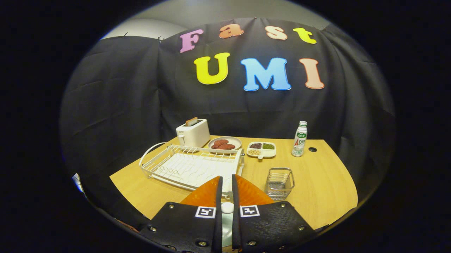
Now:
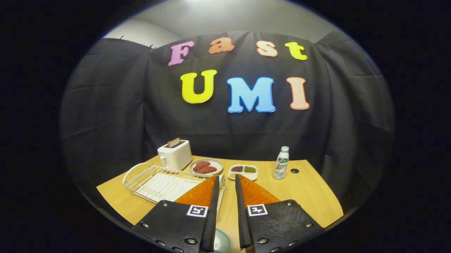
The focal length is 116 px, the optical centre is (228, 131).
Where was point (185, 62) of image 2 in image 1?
[197, 48]
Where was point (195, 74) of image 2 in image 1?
[208, 58]
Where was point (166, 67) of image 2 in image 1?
[178, 54]
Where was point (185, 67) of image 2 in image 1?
[197, 52]
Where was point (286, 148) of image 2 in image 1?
[305, 122]
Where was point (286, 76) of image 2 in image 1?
[298, 57]
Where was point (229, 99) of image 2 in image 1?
[245, 79]
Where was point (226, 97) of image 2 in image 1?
[241, 77]
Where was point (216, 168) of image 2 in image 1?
[234, 145]
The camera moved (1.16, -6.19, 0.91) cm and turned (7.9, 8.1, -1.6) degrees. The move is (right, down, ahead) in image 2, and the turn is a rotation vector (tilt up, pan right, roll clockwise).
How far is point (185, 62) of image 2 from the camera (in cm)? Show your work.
Same point in image 1: (197, 48)
Lens distortion: too large to triangulate
Depth ≈ 76.1 cm
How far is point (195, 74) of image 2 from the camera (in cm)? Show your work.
Same point in image 1: (208, 58)
Lens distortion: too large to triangulate
Depth ≈ 77.7 cm
